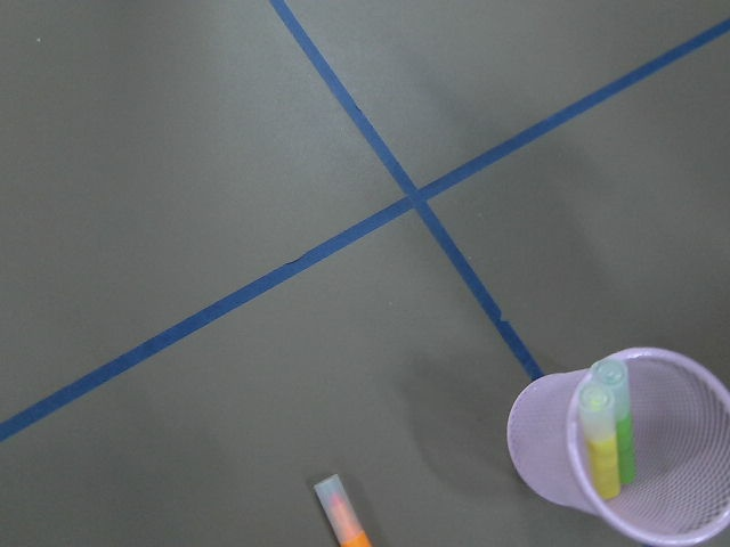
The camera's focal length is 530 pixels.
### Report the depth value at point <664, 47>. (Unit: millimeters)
about 431 millimeters

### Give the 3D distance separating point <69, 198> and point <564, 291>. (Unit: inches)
about 14 inches

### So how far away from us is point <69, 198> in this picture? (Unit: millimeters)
about 360 millimeters

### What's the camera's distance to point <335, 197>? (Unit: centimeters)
about 37 centimeters

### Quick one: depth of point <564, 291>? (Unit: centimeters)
about 37 centimeters

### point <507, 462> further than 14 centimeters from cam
yes

